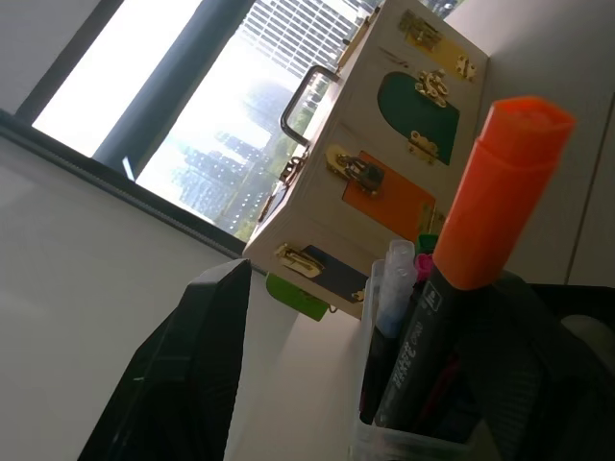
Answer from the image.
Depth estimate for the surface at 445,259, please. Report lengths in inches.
3.2 in
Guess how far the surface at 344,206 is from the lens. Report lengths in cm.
24.5 cm
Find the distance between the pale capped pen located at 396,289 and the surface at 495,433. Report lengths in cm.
5.3 cm
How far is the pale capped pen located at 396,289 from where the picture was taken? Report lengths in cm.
12.2 cm
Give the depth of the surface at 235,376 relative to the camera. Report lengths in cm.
8.8 cm
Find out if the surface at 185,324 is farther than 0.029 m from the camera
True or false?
true
